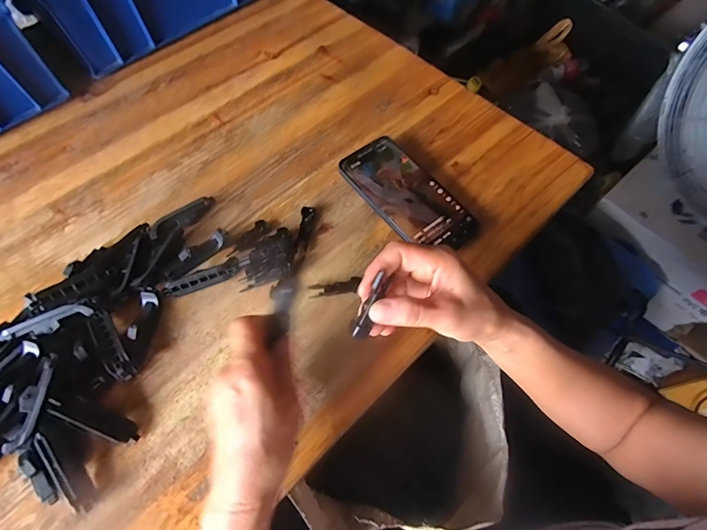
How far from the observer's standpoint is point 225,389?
0.792 ft

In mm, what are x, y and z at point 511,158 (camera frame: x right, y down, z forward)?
(196, -130, 453)

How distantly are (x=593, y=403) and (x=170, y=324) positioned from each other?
396 millimetres

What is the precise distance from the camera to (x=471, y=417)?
0.482 metres

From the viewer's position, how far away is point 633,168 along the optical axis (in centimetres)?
80.4

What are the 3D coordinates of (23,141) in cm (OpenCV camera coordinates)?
(-40.2, -14.9, 48.6)

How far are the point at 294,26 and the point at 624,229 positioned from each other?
708 mm

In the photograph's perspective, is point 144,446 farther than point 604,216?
No

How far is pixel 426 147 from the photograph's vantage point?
464mm

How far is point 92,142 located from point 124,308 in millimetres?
246

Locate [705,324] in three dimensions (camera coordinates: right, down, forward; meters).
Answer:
(0.695, 0.119, 0.681)

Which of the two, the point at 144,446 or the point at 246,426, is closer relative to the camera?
the point at 246,426

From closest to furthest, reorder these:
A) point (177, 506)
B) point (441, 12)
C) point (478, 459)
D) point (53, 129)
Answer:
1. point (177, 506)
2. point (478, 459)
3. point (53, 129)
4. point (441, 12)

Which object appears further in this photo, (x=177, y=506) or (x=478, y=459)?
(x=478, y=459)

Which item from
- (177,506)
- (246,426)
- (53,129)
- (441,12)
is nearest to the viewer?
(246,426)

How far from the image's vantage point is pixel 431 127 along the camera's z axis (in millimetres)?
485

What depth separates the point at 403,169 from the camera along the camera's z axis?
0.426 metres

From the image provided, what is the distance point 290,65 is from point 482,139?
0.957 feet

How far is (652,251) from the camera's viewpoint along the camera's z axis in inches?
27.34

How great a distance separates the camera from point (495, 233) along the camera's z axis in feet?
1.285

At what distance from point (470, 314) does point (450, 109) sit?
346mm

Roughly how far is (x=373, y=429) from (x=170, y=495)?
27.0 centimetres

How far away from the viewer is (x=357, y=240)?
1.318 ft
